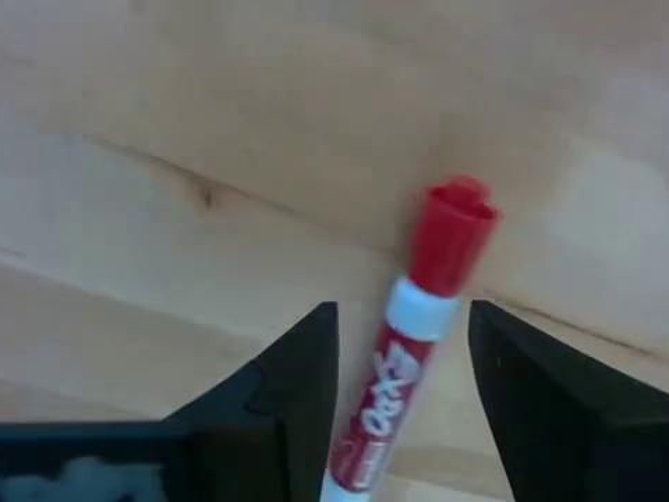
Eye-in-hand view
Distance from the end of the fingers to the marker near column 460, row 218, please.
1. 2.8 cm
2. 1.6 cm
1
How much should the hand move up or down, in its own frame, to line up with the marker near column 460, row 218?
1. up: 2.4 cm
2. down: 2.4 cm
1
